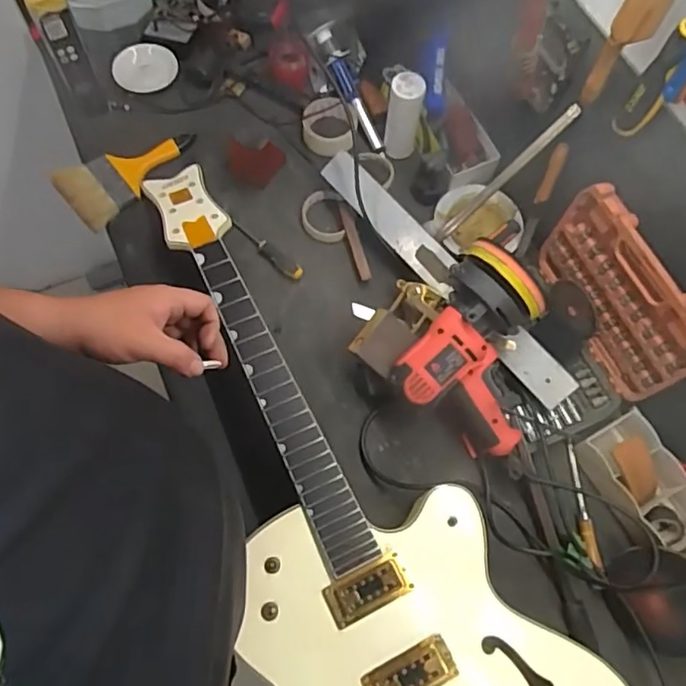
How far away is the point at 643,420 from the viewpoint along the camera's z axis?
77.2cm

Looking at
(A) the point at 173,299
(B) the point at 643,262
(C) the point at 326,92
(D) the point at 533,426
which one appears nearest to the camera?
(A) the point at 173,299

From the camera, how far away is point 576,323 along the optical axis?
81.7 cm

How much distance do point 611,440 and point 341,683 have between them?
459mm

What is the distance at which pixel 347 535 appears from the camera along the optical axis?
65.0 cm

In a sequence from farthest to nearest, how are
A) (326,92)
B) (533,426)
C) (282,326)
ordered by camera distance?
(326,92) > (282,326) > (533,426)

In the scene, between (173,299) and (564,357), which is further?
(564,357)

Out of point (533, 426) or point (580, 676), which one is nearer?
point (580, 676)

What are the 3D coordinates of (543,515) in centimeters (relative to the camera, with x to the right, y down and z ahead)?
(25.1, 21.6, 73.8)

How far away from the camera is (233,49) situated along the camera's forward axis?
104.4 cm

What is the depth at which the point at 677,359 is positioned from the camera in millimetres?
697

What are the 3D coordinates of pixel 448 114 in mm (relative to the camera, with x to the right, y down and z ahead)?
(174, -374, 969)

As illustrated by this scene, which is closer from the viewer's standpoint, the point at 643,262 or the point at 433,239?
the point at 643,262

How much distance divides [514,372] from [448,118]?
0.453 meters

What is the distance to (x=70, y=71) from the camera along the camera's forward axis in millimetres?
924

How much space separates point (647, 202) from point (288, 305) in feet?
1.606

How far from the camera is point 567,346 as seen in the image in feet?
2.719

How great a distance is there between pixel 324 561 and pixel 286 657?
0.332 ft

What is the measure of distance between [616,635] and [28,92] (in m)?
1.270

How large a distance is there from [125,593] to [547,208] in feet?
2.433

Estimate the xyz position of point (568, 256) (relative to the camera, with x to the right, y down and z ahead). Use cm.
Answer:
(31.1, -11.9, 81.4)

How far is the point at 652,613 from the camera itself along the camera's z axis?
2.271 ft

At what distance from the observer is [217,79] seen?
101.5 cm
